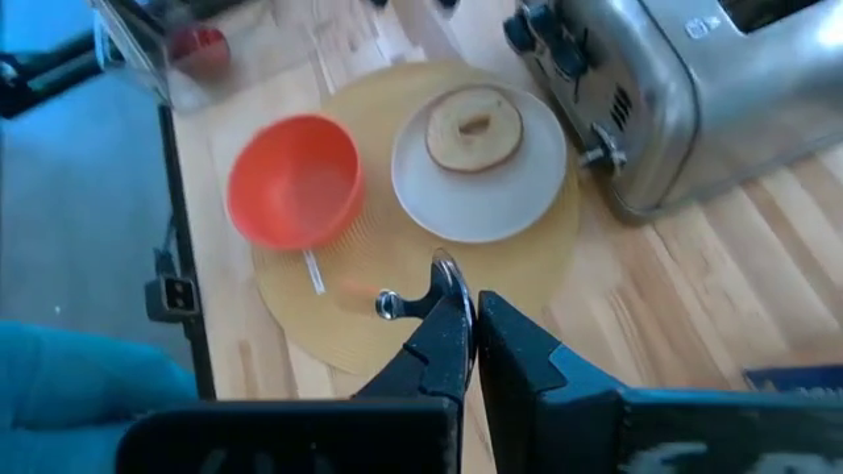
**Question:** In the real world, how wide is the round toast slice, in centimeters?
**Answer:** about 10.3 centimetres

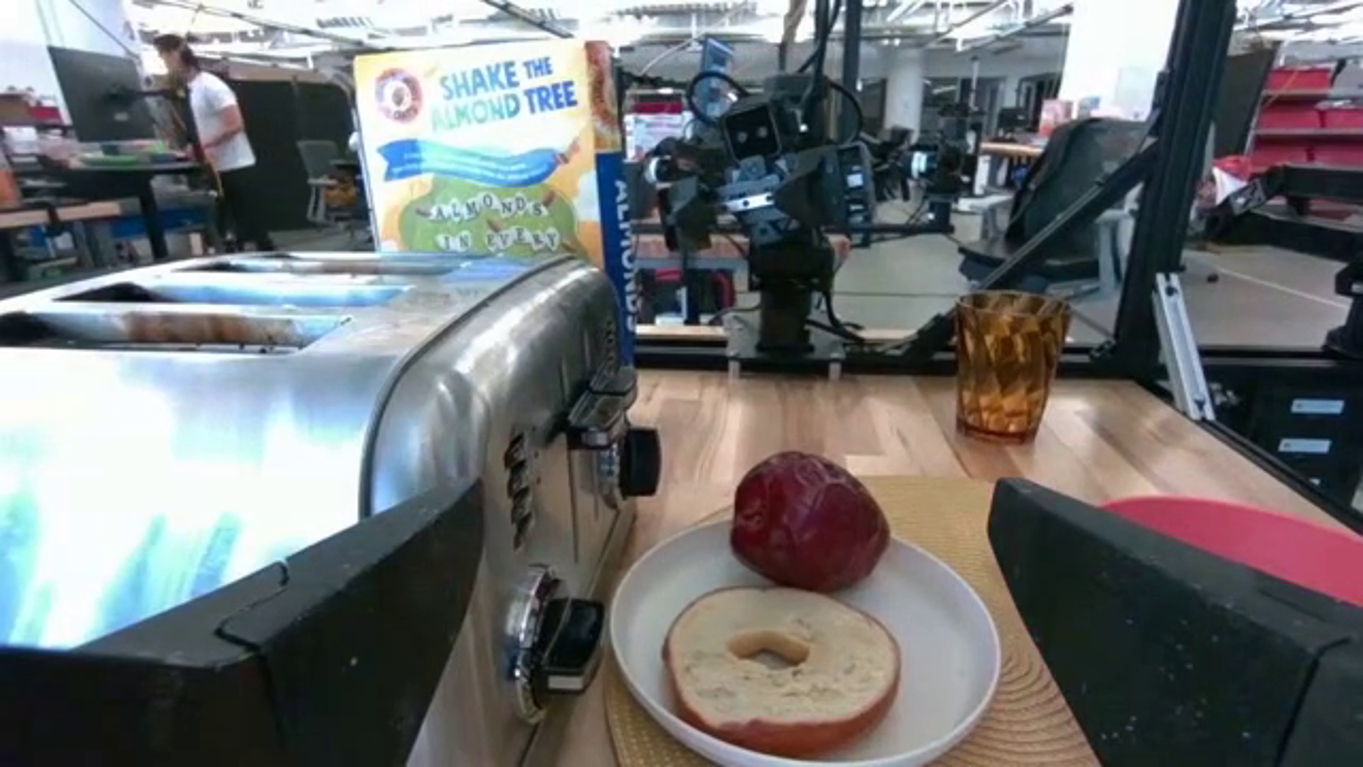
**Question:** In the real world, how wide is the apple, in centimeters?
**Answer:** about 8.4 centimetres

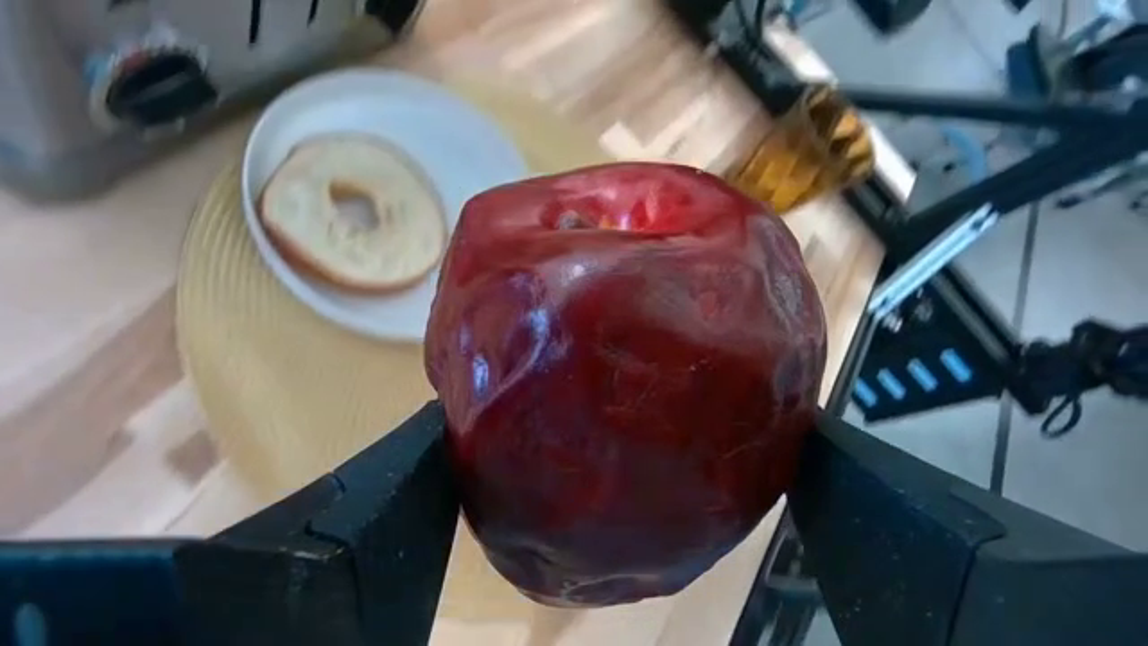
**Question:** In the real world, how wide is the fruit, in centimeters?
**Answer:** about 5.9 centimetres

